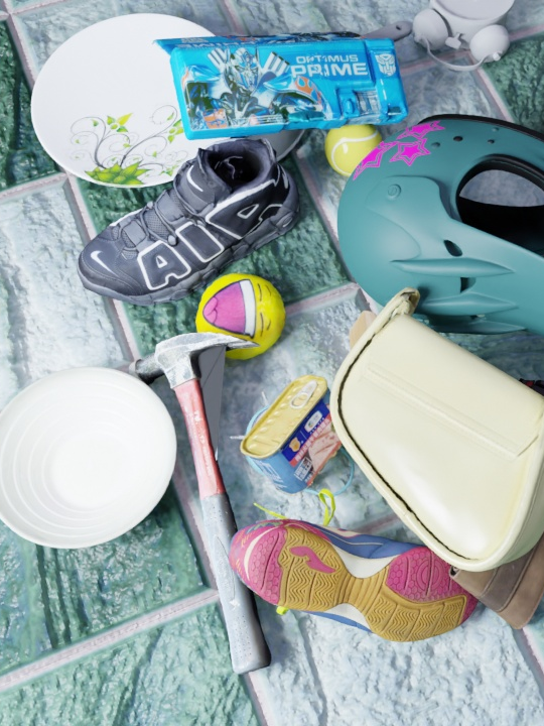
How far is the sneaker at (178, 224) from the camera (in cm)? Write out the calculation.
Edge pixels: (86, 288), (282, 166)
Physical span parallel to the image plane ≈ 23.5 cm
Apparent span = sqrt((282 - 86)^2 + (288 - 166)^2) = 231 px
Focal length ≈ 920 px
Distance = focal length * physical span / apparent span = 920 * 23.5 / 231 = 93.6 cm
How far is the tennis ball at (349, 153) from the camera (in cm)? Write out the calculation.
Edge pixels: (324, 140), (382, 140)
Physical span parallel to the image plane ≈ 6.4 cm
Apparent span = 382 - 324 = 58 px
Distance = focal length * physical span / apparent span = 920 * 6.4 / 58 = 101.5 cm
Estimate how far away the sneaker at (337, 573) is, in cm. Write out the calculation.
Edge pixels: (228, 554), (478, 604)
Physical span parallel to the image plane ≈ 23.1 cm
Apparent span = sqrt((478 - 228)^2 + (604 - 554)^2) = 255 px
Distance = focal length * physical span / apparent span = 920 * 23.1 / 255 = 83.3 cm
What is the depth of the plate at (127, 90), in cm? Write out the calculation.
Edge pixels: (38, 139), (224, 139)
Physical span parallel to the image plane ≈ 20.5 cm
Apparent span = 224 - 38 = 186 px
Distance = focal length * physical span / apparent span = 920 * 20.5 / 186 = 101.4 cm
